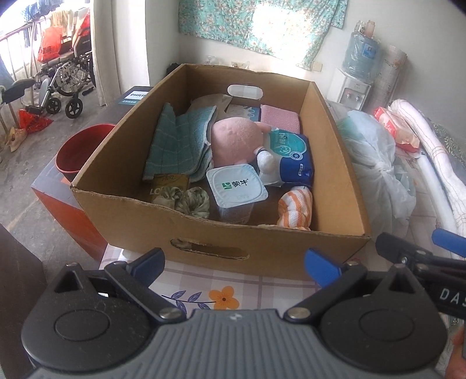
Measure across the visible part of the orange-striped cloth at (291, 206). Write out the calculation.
Physical span: about 4.7 cm
Edge pixels: (278, 205), (312, 209)
Span in the image = sqrt((312 - 278)^2 + (209 - 205)^2) = 34 px
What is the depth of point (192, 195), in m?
0.273
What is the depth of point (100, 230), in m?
0.220
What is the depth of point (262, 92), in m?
0.437
